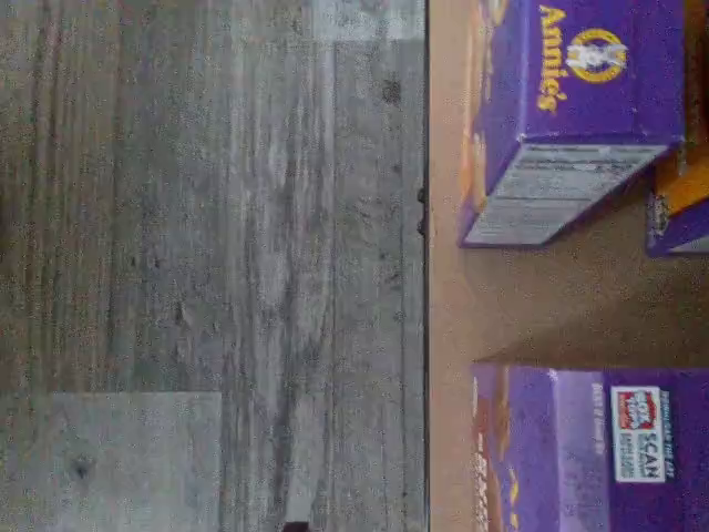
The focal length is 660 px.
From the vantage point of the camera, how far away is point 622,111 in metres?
0.189

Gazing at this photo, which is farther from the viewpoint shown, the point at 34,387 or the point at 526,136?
the point at 34,387

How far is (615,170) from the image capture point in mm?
218

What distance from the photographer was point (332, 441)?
1.474 ft

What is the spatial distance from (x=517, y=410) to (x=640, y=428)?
0.058m

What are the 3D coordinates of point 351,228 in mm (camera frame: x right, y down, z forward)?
(-9, -34, 466)

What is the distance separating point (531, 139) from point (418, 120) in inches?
11.41

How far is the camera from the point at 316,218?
0.467 metres

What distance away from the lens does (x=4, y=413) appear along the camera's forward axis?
0.461m

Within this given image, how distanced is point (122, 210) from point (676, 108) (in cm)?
38.5

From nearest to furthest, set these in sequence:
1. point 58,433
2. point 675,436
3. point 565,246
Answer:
point 675,436 → point 565,246 → point 58,433

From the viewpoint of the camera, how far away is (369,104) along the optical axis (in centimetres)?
47.6

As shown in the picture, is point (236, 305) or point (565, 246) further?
point (236, 305)

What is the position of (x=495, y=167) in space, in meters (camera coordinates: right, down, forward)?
(0.046, -0.038, 0.232)

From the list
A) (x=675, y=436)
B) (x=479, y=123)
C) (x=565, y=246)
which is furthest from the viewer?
(x=565, y=246)

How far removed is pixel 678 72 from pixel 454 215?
0.207 m

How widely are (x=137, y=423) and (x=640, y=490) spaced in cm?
36.3

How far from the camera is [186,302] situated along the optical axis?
0.464m

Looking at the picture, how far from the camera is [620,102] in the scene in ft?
0.620

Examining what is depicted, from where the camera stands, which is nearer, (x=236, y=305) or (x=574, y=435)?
(x=574, y=435)

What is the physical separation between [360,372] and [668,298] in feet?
0.646

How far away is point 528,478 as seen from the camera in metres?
0.212

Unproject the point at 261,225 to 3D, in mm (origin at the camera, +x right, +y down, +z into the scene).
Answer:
(-72, -37, 468)
